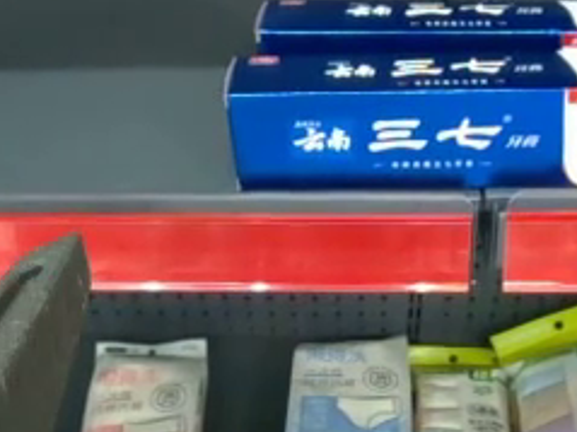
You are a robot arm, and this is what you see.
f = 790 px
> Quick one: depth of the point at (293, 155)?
38.6 centimeters.
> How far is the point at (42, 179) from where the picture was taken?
41.8 centimeters.
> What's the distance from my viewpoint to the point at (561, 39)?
39.8 centimeters.
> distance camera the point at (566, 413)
72.6 centimeters.
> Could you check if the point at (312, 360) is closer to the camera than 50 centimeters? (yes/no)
No.
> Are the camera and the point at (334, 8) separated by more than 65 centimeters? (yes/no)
No.
